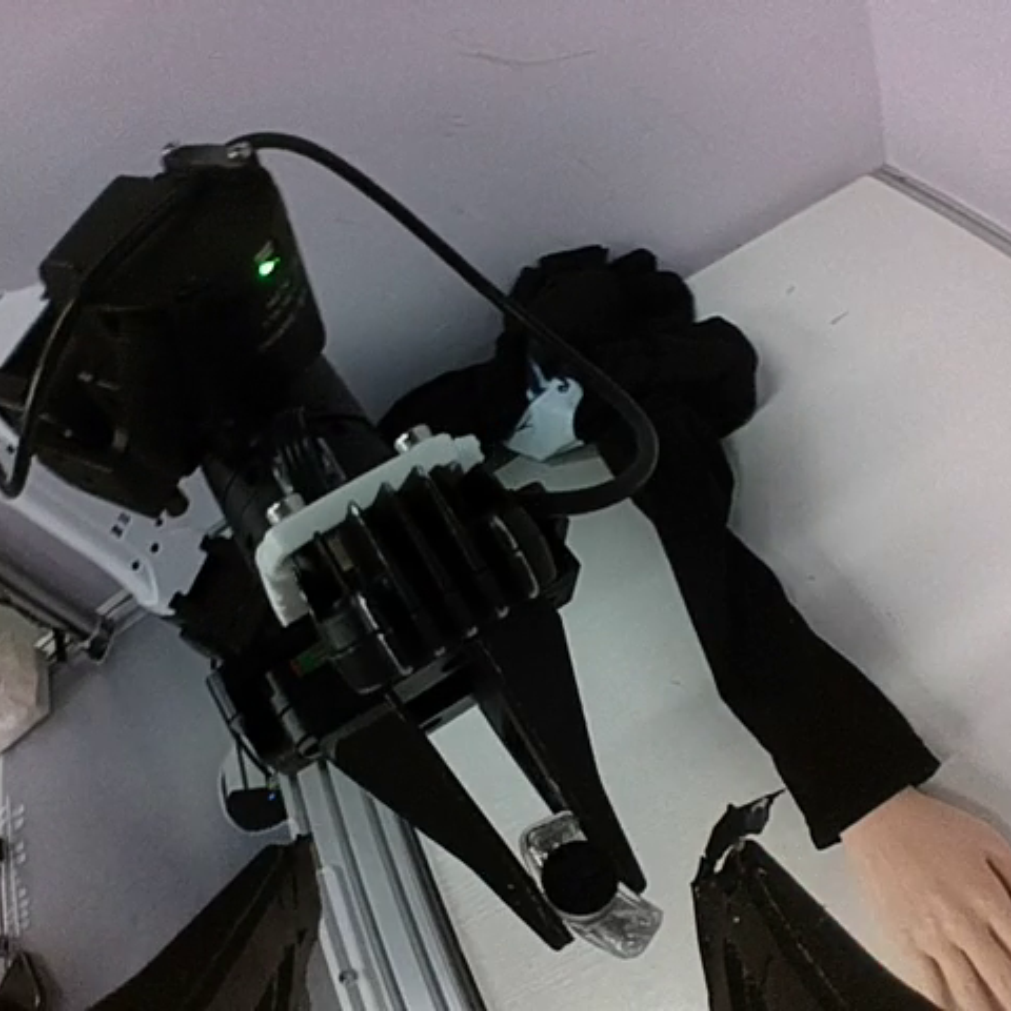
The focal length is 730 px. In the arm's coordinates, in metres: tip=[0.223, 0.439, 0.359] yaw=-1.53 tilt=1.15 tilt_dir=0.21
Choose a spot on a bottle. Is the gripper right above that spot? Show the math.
Bottle: at (605, 915)
Where the gripper would land: (642, 909)
Offset right in the image ≈ -0.008 m
Offset up in the image ≈ -0.001 m
Image right, in the arm's axes = (cos(yaw), sin(yaw)) = (cos(-1.53), sin(-1.53)) = (0.041, -0.999)
Image up, in the arm's axes = (-sin(yaw), cos(yaw)) = (0.999, 0.041)
Move = offset right × image right + offset up × image up = -0.008 × (0.041, -0.999) + (-0.001) × (0.999, 0.041) = (-0.001, 0.008) m
Target = tip + move = (0.223, 0.439) + (-0.001, 0.008) = (0.222, 0.447) m
Distance to move = √((-0.001)² + 0.008²) = 0.008 m
Lined up (within 0.02 m)? 0.008 < 0.02, so yes
